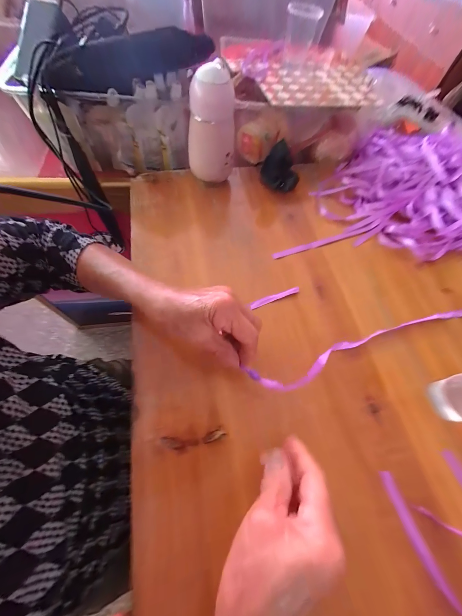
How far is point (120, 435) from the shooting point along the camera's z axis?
0.319 metres

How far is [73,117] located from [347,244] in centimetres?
53.2

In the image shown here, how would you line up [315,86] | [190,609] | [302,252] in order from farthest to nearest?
1. [315,86]
2. [302,252]
3. [190,609]

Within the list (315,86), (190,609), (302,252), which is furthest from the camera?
(315,86)

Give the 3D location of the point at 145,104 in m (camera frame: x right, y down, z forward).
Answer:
(-0.139, -0.333, 0.380)

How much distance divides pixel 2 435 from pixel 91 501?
0.129 m

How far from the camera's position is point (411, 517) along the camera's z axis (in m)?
0.227

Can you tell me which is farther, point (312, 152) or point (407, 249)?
point (312, 152)

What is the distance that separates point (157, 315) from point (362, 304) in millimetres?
332

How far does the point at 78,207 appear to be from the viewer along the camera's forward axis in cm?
47.9

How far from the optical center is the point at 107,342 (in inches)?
41.76

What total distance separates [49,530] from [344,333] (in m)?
0.369

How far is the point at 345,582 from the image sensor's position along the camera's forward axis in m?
0.216

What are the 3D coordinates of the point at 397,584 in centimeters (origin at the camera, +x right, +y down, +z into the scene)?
(15.0, 25.0, 20.9)

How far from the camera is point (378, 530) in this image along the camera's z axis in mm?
224

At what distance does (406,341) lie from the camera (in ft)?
1.029

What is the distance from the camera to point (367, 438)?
0.259 metres

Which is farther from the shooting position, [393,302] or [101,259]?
[393,302]

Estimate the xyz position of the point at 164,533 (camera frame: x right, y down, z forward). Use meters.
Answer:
(-0.062, 0.209, 0.215)

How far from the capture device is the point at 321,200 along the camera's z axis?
433 mm

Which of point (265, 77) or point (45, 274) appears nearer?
point (45, 274)

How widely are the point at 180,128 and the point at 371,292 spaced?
1.463 ft

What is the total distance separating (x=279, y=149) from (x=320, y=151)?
0.176m
